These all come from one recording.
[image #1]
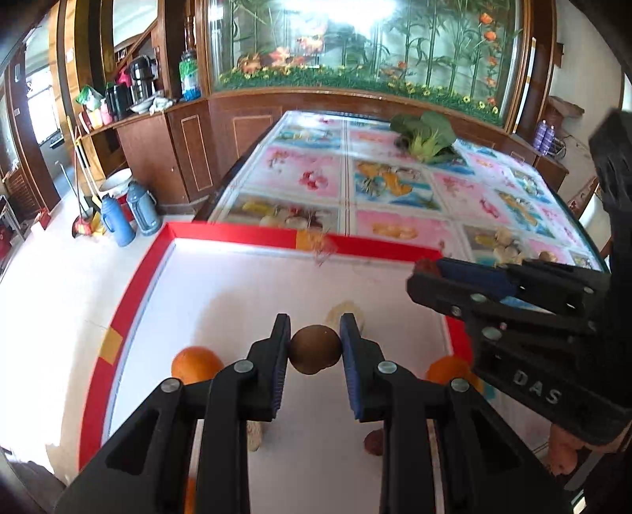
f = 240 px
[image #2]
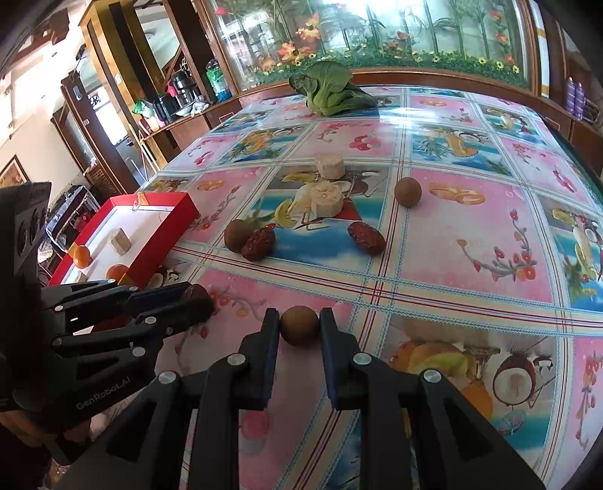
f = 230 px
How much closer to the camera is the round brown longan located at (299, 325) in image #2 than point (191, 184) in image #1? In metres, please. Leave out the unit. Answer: 1.170
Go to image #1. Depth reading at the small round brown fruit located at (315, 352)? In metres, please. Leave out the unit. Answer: 0.102
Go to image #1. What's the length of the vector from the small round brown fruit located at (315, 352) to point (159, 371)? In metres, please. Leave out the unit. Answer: 0.119
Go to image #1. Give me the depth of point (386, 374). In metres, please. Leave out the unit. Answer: 0.074
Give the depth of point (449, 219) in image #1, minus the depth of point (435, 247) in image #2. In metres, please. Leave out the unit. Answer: 0.144
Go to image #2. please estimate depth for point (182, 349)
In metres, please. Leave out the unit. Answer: 0.135
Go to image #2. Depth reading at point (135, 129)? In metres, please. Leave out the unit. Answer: 1.441
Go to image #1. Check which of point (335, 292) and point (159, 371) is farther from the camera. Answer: point (335, 292)
